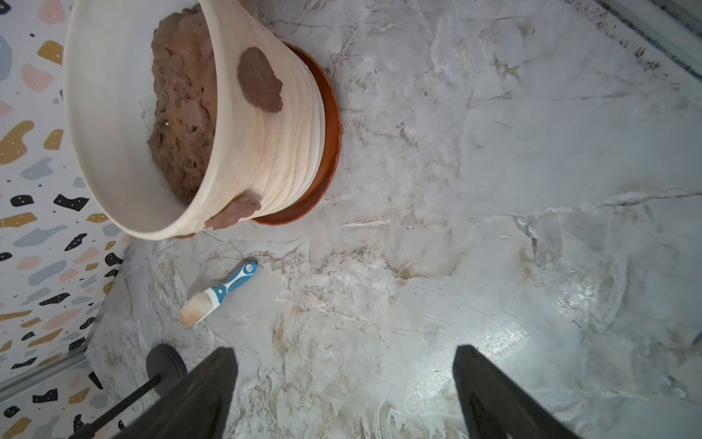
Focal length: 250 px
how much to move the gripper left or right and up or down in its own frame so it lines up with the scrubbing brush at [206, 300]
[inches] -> Move 9 inches to the left and 8 inches down.
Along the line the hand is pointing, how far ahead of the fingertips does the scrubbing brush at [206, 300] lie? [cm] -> That'd be 24 centimeters.
